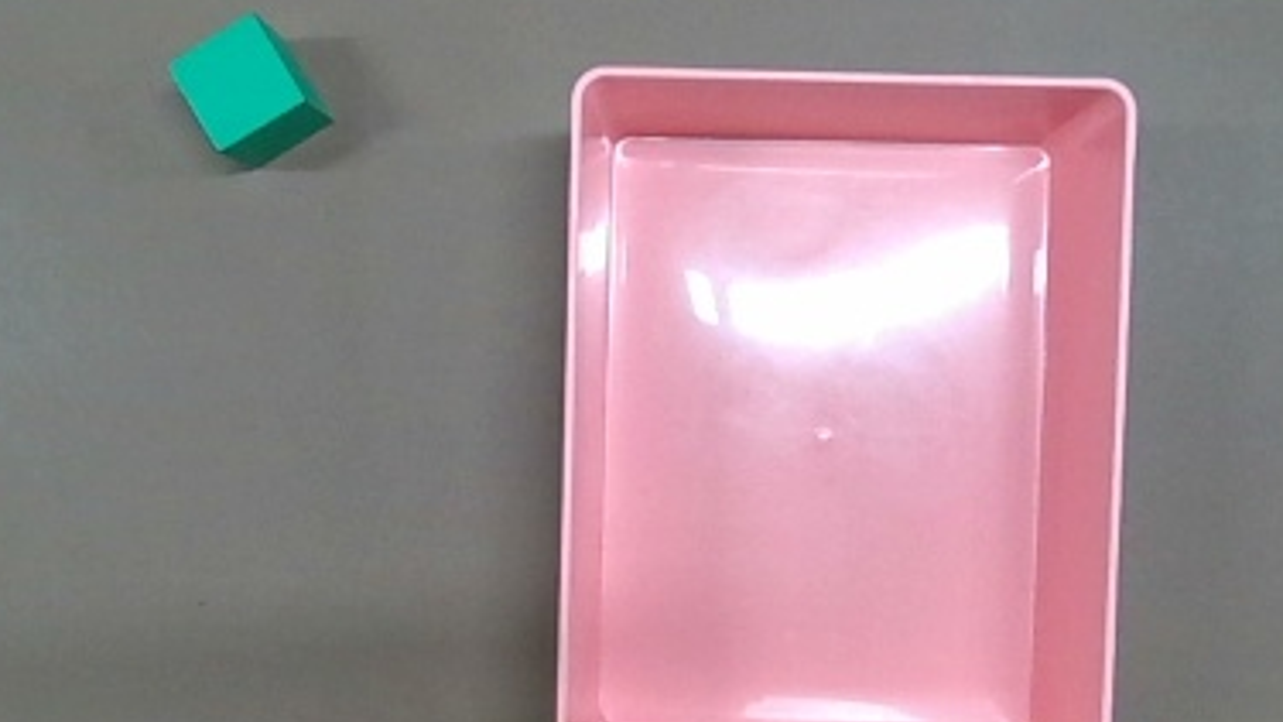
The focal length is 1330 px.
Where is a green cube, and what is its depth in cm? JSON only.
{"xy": [248, 90], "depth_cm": 62.1}
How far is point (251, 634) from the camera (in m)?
0.682
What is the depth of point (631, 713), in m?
0.679
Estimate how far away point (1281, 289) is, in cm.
66.1
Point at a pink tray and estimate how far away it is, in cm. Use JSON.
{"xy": [850, 337], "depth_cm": 66.8}
